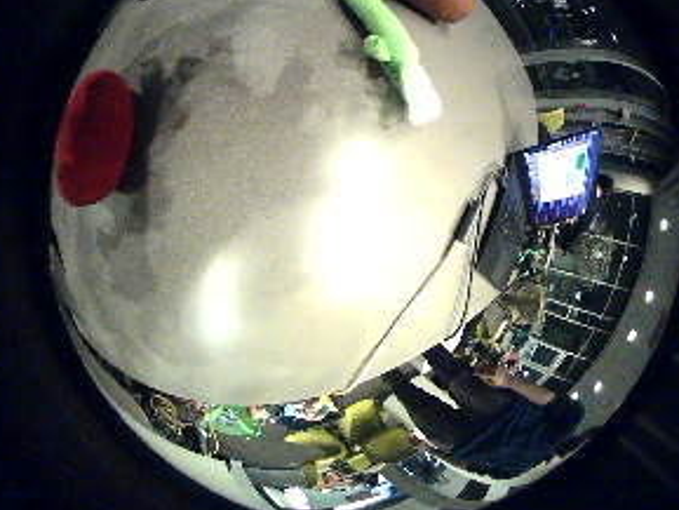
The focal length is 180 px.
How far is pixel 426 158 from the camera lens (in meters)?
0.141

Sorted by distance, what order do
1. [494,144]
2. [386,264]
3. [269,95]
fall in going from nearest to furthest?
[269,95] < [386,264] < [494,144]

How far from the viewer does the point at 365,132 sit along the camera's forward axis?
110mm

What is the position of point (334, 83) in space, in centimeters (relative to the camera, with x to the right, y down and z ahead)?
(-0.8, -11.8, 8.6)

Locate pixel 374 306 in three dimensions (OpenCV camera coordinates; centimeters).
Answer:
(3.4, 5.3, 17.9)

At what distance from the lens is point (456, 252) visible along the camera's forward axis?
21.8 centimetres

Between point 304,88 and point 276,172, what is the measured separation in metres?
0.061

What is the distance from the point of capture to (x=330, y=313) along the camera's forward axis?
0.158m

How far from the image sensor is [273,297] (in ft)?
0.430

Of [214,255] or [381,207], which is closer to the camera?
[214,255]

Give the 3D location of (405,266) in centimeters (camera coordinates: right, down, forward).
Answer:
(6.7, 1.4, 17.8)

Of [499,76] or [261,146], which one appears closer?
[261,146]

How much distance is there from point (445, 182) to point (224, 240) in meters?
0.213

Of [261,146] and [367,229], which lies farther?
[367,229]

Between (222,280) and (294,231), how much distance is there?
0.062 meters

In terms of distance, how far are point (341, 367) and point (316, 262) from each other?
0.143m

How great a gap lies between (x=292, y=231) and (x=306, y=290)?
0.048 meters

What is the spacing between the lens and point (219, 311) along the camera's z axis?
4.64 inches

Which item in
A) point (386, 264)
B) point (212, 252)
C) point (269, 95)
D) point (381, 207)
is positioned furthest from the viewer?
point (386, 264)

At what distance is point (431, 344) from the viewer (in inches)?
11.32

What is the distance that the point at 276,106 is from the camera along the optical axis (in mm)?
82

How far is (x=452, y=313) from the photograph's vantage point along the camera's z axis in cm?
28.2

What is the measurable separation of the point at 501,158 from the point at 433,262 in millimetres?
267
